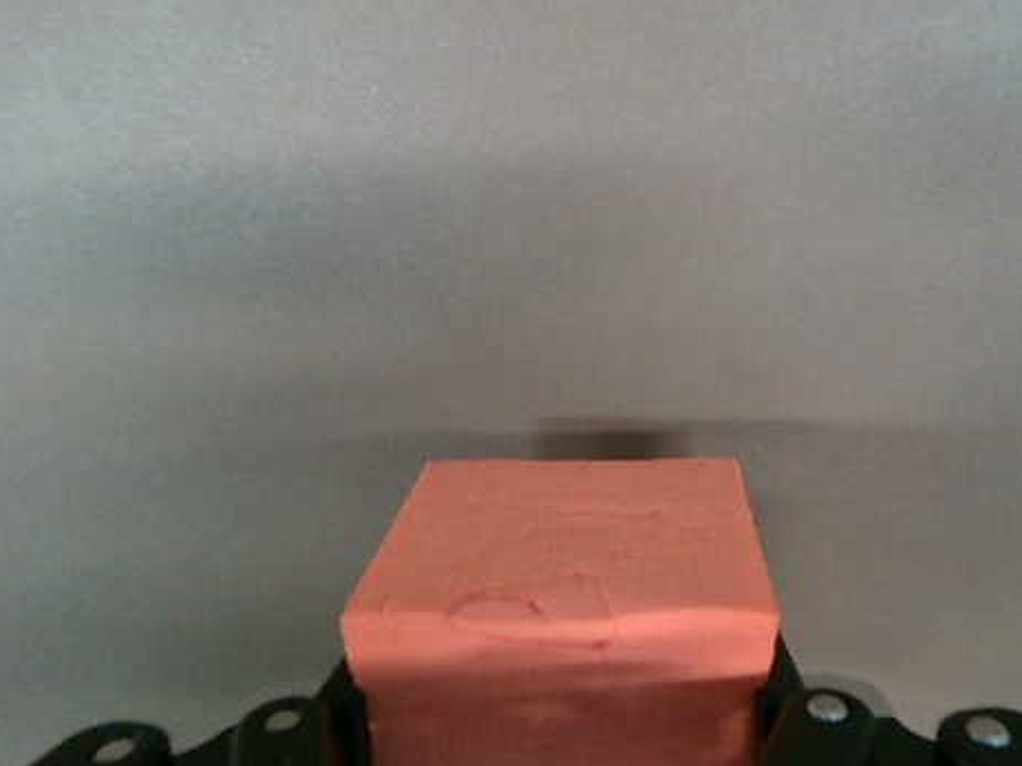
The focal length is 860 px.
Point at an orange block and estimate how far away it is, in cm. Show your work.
Position in the image: (561, 625)
Endpoints: (347, 650), (771, 650)
Span in pixels = 771 - 347 = 424 px
Actual span ≈ 6.1 cm
Depth = focal length · actual span / span in pixels = 860 · 6.1 / 424 = 12.4 cm
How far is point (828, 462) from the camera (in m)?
0.200
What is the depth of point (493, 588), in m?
0.129
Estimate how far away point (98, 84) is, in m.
0.194
